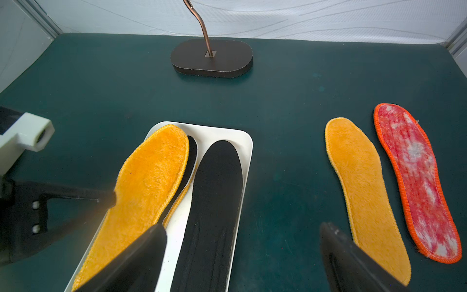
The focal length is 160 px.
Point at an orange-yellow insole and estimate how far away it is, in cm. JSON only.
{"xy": [354, 157], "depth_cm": 28.1}
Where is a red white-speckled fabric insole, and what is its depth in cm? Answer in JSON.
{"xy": [402, 137], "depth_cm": 29.3}
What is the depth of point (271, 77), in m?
0.409
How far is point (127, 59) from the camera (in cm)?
48.9
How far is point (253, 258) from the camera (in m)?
0.227
